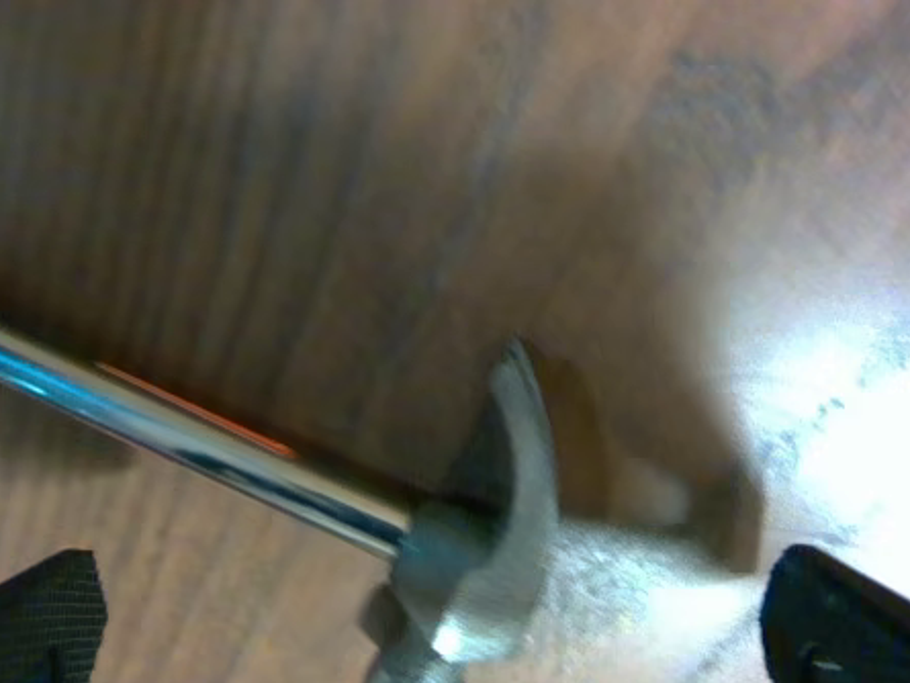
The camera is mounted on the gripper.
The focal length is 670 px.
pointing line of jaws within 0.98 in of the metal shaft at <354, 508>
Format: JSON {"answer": true}
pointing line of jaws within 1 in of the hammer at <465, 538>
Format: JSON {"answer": true}
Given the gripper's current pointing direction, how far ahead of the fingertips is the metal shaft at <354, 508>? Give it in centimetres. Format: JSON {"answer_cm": 1.3}
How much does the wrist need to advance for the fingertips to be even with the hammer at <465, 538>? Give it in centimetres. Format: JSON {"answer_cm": 0.6}
